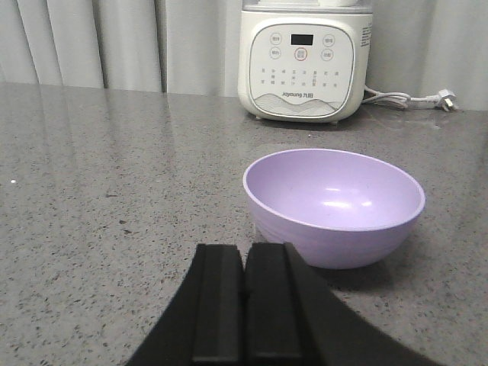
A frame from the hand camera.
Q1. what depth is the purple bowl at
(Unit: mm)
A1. Approximately 330 mm.

